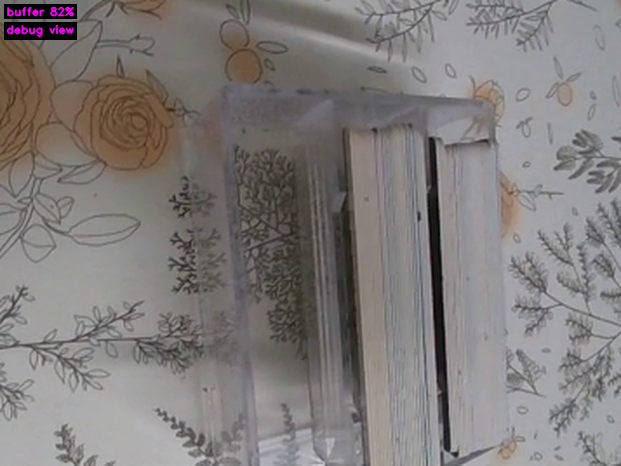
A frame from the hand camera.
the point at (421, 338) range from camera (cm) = 16
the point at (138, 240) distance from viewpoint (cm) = 19
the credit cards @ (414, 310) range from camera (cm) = 16
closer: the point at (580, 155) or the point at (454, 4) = point at (454, 4)
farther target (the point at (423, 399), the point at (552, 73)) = point at (552, 73)
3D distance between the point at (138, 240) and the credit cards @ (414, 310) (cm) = 8
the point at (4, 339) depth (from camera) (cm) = 17
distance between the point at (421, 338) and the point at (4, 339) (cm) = 11
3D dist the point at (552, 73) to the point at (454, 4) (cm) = 6
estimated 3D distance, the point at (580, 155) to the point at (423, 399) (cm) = 18
